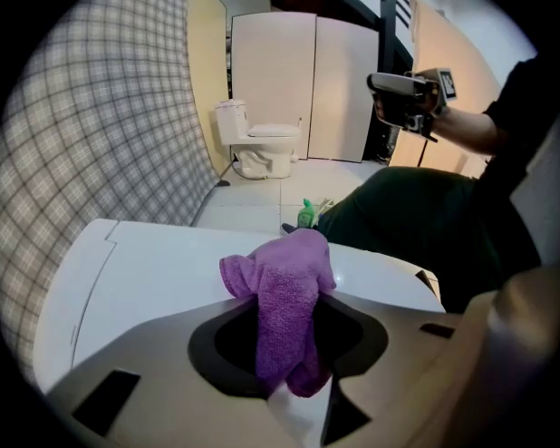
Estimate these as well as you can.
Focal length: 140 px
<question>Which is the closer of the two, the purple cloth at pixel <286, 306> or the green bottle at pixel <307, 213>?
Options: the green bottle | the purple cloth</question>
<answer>the purple cloth</answer>
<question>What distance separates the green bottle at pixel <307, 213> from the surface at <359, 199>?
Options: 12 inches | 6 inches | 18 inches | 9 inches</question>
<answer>12 inches</answer>
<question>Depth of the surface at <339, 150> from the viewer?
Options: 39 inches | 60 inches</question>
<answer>60 inches</answer>
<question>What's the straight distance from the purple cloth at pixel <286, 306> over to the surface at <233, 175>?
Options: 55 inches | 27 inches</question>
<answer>55 inches</answer>
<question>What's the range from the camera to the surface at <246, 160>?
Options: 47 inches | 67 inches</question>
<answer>47 inches</answer>
